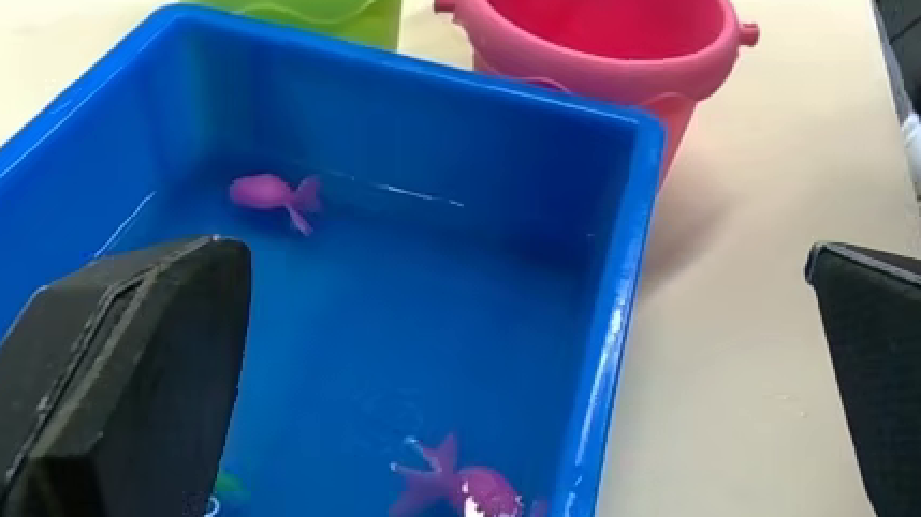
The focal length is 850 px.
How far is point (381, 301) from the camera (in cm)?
32.3
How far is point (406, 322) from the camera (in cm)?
31.8
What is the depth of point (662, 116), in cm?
33.8
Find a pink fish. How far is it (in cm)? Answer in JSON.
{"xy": [260, 189], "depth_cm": 34.8}
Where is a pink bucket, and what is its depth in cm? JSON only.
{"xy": [647, 33], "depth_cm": 40.0}
